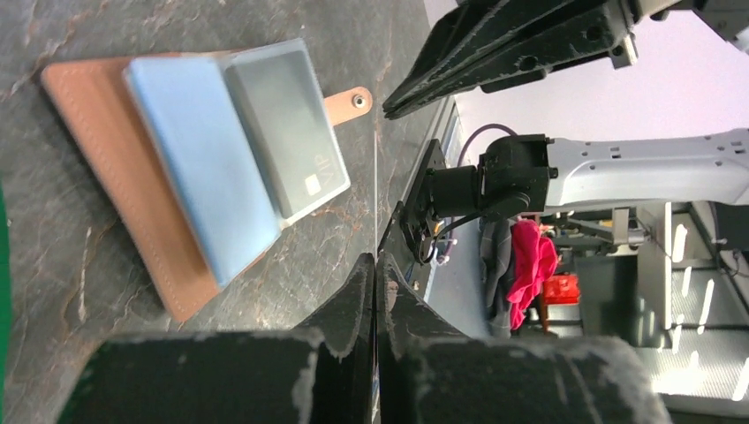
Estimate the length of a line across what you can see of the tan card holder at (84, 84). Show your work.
Physical size ~ 9.9 cm
Edges: (82, 61), (211, 297)
Size in pixels = sqrt((211 - 82)**2 + (297 - 61)**2) = 269 px
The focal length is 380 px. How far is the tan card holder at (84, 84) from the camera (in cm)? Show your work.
Depth = focal length * physical size / size in pixels = 380 * 9.9 / 269 = 14.0 cm
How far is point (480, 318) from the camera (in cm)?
73.3
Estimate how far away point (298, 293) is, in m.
0.245
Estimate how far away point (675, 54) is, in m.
0.592
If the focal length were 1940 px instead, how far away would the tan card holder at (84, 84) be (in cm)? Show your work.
Depth = focal length * physical size / size in pixels = 1940 * 9.9 / 269 = 71.4 cm
